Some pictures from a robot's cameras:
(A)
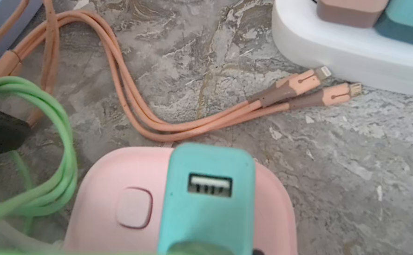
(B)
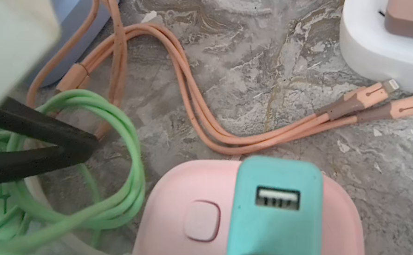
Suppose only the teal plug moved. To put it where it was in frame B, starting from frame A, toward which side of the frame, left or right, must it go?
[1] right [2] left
1
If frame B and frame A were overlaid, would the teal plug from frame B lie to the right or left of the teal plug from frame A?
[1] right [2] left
1
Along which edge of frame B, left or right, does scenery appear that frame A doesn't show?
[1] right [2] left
2
